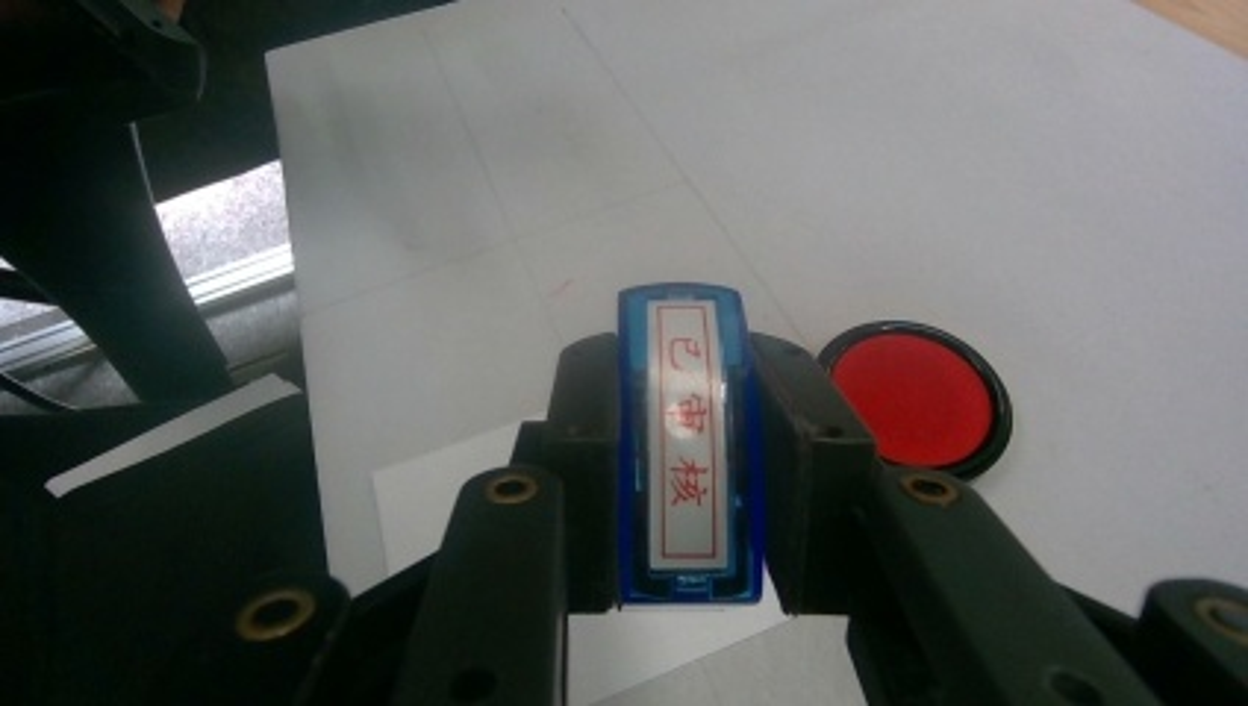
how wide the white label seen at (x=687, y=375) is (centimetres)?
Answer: 1.0 cm
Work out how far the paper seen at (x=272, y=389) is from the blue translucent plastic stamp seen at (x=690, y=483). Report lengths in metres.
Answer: 0.312 m
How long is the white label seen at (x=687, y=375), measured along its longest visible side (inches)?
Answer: 1.6 in
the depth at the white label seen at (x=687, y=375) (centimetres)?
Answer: 9.3 cm
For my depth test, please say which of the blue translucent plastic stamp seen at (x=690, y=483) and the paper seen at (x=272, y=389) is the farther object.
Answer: the paper
